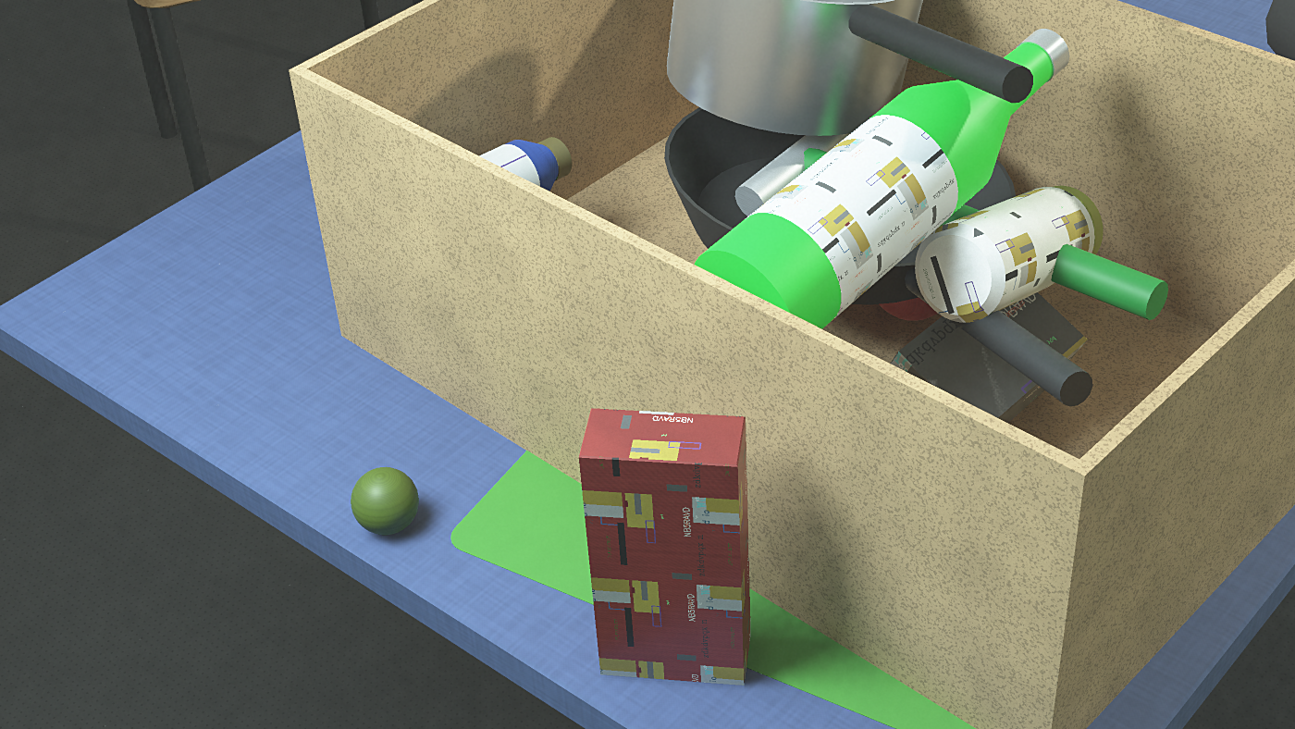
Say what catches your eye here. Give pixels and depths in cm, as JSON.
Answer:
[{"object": "ball", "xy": [385, 500], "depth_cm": 116.0}, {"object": "jar", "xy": [1004, 252], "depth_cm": 109.9}]

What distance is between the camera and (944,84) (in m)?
1.121

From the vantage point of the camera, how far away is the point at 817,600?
1.091m

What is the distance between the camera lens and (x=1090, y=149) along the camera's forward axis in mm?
1294

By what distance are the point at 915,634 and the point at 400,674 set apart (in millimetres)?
1291

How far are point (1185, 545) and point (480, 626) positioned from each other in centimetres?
41.2

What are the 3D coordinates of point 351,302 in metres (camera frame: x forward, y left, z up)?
(1.314, 0.208, 0.043)

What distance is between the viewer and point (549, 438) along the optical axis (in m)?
1.214

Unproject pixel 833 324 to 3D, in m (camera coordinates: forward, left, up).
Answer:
(1.326, -0.132, 0.029)

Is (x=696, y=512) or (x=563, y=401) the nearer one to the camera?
(x=696, y=512)

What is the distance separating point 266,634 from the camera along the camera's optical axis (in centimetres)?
229.3

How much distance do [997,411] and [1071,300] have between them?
0.212 meters

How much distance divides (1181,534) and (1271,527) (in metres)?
0.156

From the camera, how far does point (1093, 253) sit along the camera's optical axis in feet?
3.948

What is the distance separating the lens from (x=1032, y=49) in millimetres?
1169

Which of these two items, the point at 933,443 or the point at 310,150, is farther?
the point at 310,150

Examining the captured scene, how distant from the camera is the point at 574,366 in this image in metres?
1.148
